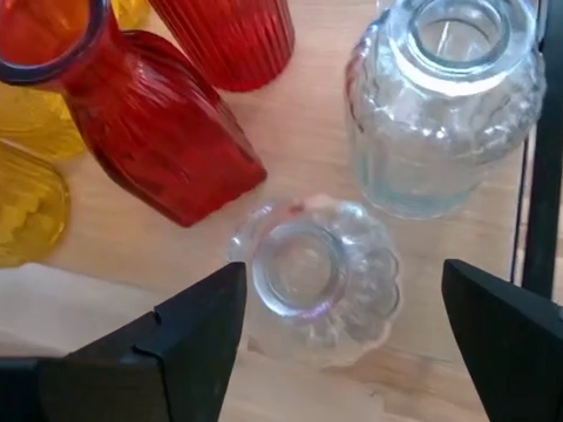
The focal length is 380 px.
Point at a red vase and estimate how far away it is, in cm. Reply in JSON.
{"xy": [167, 142], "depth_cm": 13.7}
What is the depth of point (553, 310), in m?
0.074
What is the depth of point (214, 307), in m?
0.079
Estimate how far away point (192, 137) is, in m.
0.143
